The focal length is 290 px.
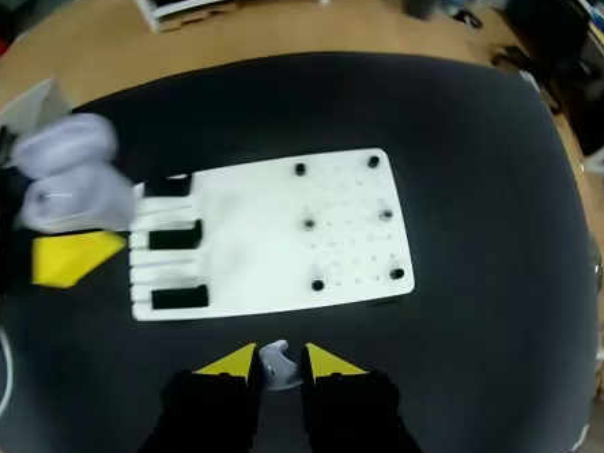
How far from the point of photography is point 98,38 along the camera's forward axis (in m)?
1.47

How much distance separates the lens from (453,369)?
0.838 feet

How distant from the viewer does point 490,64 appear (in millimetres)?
1365

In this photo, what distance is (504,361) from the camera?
10.02 inches

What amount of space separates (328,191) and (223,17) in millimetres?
1817

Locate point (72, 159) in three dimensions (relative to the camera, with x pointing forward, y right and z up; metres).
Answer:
(0.076, -0.081, 0.025)

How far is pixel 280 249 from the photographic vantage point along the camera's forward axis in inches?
11.12

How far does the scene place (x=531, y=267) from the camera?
0.927ft

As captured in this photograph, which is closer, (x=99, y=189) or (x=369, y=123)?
(x=99, y=189)

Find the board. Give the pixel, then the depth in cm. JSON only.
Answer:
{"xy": [272, 233], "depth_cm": 28.7}

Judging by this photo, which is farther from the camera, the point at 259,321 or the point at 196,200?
the point at 196,200

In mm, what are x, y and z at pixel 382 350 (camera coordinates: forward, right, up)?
(263, 82, -123)

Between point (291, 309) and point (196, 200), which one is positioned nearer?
point (291, 309)

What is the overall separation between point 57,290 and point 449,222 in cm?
49.8

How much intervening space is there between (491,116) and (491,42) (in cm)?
198.0

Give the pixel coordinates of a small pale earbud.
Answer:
[274,362]

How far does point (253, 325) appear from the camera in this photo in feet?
0.89

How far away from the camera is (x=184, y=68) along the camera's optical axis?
4.312 feet

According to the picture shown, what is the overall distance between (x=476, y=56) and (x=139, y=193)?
6.650 ft
